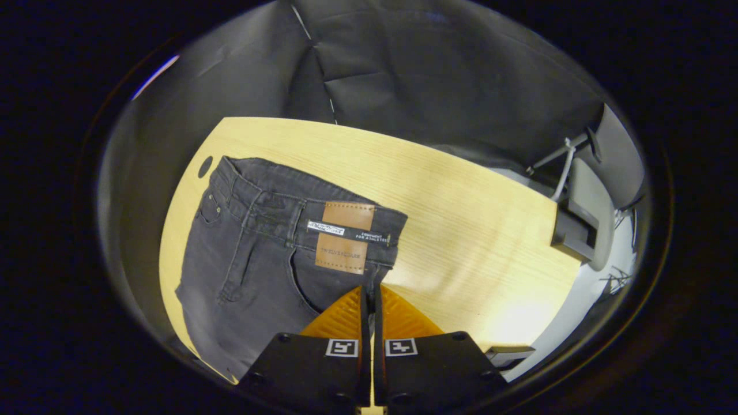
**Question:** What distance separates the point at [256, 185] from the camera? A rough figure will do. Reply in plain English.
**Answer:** I'd say 177 millimeters.

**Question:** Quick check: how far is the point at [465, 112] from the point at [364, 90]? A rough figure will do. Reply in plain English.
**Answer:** Looks like 402 millimeters.

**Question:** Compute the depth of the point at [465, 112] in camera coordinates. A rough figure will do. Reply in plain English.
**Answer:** 551 millimeters.

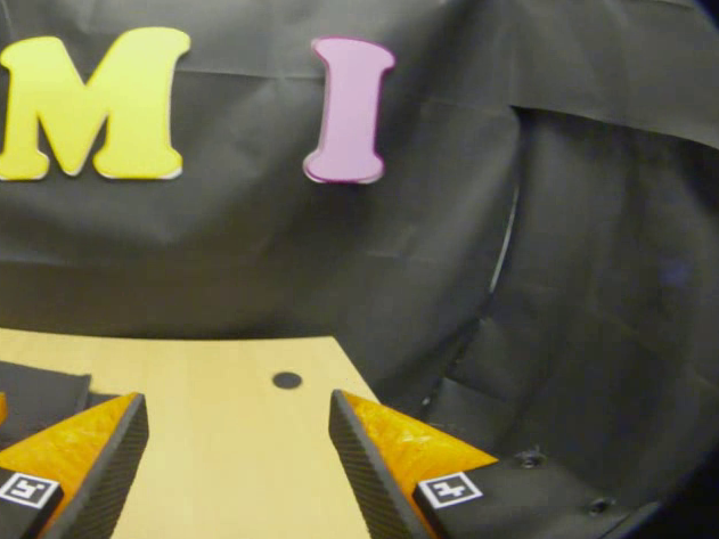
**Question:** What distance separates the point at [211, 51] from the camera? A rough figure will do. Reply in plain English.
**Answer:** I'd say 468 millimeters.

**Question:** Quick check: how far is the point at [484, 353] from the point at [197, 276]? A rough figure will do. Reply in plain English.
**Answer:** Looks like 720 millimeters.

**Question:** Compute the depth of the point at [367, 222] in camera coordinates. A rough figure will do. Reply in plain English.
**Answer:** 694 millimeters.

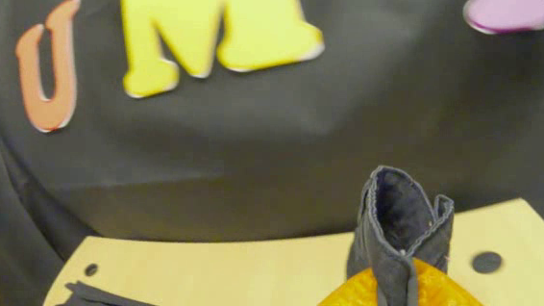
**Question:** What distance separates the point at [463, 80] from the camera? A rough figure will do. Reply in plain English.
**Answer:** I'd say 398 millimeters.

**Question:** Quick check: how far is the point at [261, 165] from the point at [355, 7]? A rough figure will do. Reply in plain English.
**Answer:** Looks like 336 millimeters.

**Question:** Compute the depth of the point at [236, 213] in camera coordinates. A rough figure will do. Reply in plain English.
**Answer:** 634 millimeters.

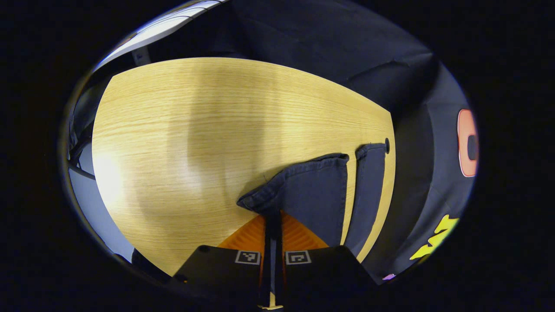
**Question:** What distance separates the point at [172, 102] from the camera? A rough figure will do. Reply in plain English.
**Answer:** I'd say 100 millimeters.

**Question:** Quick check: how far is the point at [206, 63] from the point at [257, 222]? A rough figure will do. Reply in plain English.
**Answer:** Looks like 210 millimeters.

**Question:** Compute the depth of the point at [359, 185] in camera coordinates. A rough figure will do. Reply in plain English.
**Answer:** 263 millimeters.

